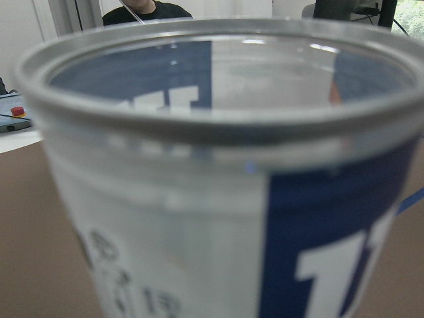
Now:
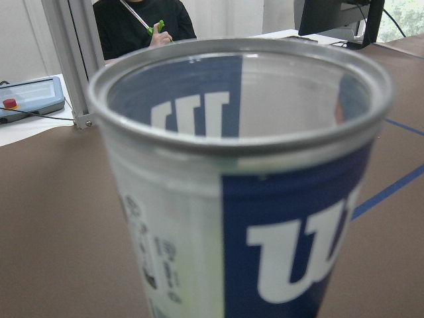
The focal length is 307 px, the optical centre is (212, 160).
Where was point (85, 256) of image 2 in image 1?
[85, 267]
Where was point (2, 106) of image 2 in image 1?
[10, 114]
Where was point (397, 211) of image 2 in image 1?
[419, 222]
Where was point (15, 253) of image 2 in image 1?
[12, 262]
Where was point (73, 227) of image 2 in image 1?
[73, 235]
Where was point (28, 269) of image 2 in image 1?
[24, 280]
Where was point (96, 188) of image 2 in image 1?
hidden
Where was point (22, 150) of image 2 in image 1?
[25, 155]
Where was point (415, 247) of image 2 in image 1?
out of view
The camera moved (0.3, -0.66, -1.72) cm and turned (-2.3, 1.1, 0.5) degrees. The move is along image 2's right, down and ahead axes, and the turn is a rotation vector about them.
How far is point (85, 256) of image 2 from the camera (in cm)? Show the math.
In image 1: (85, 267)
Lens distortion: small
Without the rotation = (85, 267) rotated by (2.3, -1.1, -0.5) degrees = (81, 255)
Shift in x = 81 - 85 = -4 px, too small to triangulate
Depth by eye: about 29.7 cm
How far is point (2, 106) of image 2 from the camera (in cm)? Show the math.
In image 1: (10, 114)
Lens distortion: small
Without the rotation = (10, 114) rotated by (2.3, -1.1, -0.5) degrees = (0, 102)
Shift in y = 102 - 106 = -4 px, too small to triangulate
Depth by eye: about 78.4 cm
